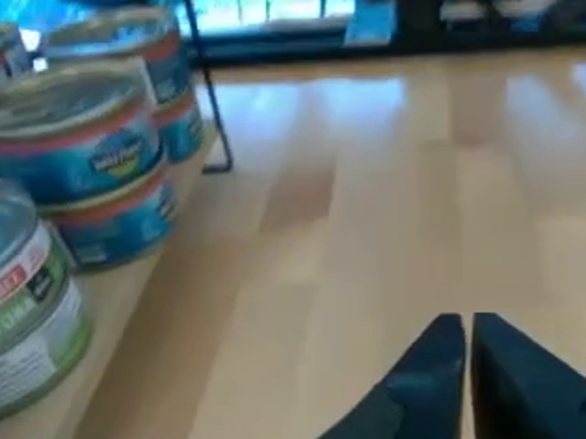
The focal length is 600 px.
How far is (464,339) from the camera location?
89mm

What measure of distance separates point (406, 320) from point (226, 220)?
163mm

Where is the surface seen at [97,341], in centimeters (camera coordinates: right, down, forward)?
(-8.8, 5.6, 29.7)

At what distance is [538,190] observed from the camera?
40.0 centimetres

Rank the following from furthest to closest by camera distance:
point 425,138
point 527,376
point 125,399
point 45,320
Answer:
point 425,138
point 125,399
point 45,320
point 527,376

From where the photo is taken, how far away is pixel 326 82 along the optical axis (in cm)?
60.0

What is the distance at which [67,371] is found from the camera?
0.281 meters

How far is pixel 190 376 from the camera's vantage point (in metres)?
0.326

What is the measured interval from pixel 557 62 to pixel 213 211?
36.7 centimetres

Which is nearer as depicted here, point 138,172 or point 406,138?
point 138,172

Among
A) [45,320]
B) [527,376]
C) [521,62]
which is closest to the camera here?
[527,376]

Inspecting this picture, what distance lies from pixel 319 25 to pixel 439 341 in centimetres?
64.4

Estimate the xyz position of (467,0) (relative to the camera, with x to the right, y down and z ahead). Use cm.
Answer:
(19.2, -24.1, 64.5)

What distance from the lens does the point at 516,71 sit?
0.557 metres

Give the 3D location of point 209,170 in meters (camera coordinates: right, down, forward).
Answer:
(-0.062, -0.038, 0.491)

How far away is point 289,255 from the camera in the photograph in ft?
1.287

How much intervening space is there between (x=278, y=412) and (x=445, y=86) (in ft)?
1.211

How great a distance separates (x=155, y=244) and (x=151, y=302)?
0.167 feet

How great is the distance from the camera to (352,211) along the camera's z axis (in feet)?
1.378

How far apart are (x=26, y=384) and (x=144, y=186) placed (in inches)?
4.28

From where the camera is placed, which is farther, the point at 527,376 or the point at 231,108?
the point at 231,108

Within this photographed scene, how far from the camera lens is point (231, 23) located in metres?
0.735

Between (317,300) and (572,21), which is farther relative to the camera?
(572,21)
